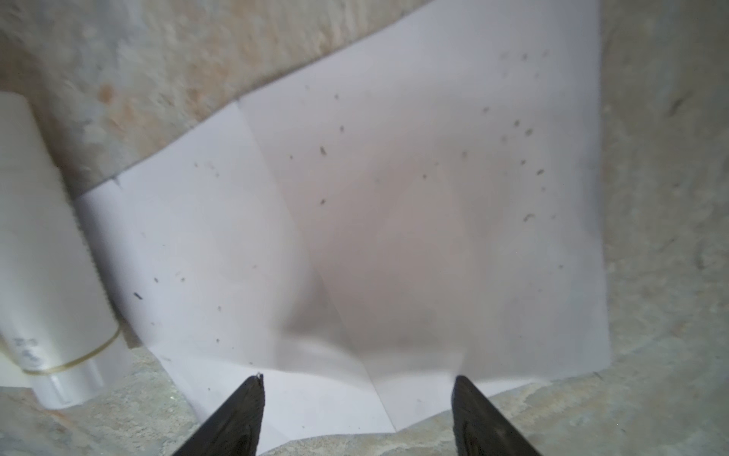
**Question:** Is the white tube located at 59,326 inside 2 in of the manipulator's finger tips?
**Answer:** no

